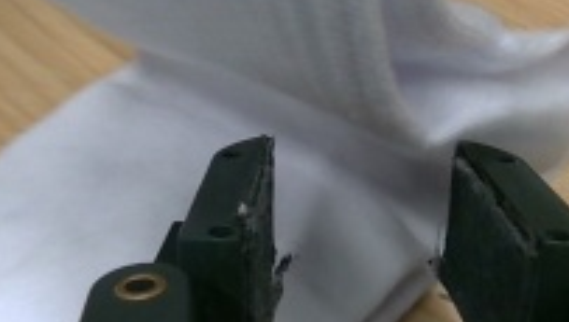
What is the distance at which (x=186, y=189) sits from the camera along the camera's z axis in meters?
0.115

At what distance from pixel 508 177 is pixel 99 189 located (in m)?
0.075

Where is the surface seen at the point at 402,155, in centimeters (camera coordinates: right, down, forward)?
(2.1, -0.1, 10.5)

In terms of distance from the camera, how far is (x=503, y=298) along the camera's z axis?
73mm

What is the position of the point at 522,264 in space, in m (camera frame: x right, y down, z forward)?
(0.027, 0.012, 0.068)

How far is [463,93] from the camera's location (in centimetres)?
11.0

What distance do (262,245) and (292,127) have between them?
0.132ft

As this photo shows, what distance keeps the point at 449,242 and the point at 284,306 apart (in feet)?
0.093

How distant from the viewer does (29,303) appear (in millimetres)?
102

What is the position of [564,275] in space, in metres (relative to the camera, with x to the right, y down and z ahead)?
(0.031, 0.013, 0.066)

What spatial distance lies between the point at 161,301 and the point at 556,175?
0.084 m

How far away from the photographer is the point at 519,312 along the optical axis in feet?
0.225

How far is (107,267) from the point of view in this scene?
10.5cm

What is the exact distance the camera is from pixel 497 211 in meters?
0.075

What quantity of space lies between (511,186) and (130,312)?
0.163 ft

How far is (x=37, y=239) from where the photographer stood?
0.361ft

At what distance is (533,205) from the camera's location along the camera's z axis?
73 mm

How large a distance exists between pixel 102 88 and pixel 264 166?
66mm
